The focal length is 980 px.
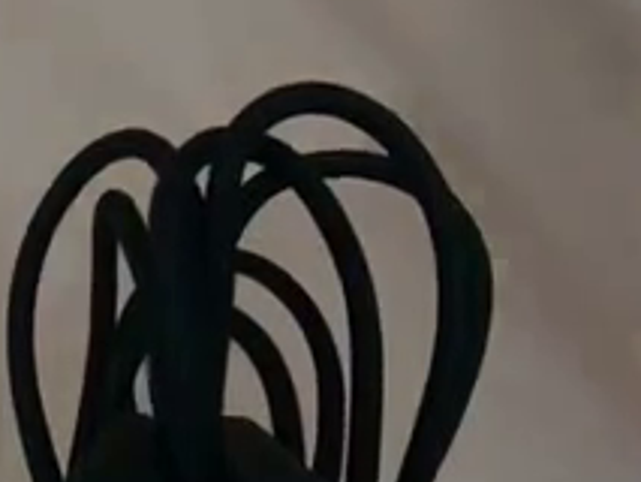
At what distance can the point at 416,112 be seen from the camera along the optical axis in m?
0.242

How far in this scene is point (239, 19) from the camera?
0.780 ft

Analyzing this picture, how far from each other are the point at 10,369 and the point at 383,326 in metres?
0.089

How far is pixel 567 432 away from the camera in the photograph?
9.56 inches

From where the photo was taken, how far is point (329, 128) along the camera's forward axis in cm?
24.0

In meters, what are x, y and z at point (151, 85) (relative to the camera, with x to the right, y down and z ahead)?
(-0.041, -0.037, 0.233)

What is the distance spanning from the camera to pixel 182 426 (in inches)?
3.86

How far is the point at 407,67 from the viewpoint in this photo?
0.243 m

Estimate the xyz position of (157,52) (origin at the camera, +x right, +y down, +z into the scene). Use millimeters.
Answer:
(-40, -45, 234)

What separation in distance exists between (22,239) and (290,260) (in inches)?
2.52

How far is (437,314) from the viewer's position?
0.239m

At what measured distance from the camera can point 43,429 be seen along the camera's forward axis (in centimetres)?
21.8

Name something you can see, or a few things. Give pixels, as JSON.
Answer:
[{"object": "black cable", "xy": [245, 296]}]
